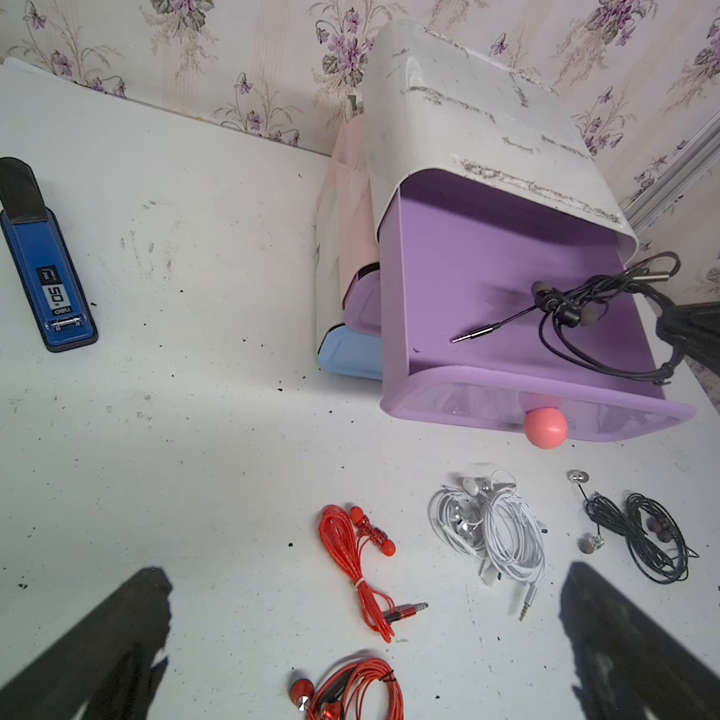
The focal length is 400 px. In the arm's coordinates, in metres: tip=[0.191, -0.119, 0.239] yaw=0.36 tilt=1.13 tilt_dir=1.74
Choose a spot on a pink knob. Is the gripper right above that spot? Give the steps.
Pink knob: at (546, 426)
Going straight down, the gripper lands at: (235, 637)
Error right in the image ≈ 0.135 m
Error up in the image ≈ 0.090 m
Image right, in the arm's axes = (cos(yaw), sin(yaw)) = (cos(0.36), sin(0.36)) = (0.936, 0.352)
Image up, in the arm's axes = (-sin(yaw), cos(yaw)) = (-0.352, 0.936)
Move = error right × image right + error up × image up = 0.135 × (0.936, 0.352) + 0.090 × (-0.352, 0.936) = (0.095, 0.132) m
Goal = tip + move = (0.191, -0.119) + (0.095, 0.132) = (0.286, 0.013) m
Length of the move = √(0.095² + 0.132²) = 0.163 m
Lined up (within 0.02 m)? 0.163 ≥ 0.02, so no
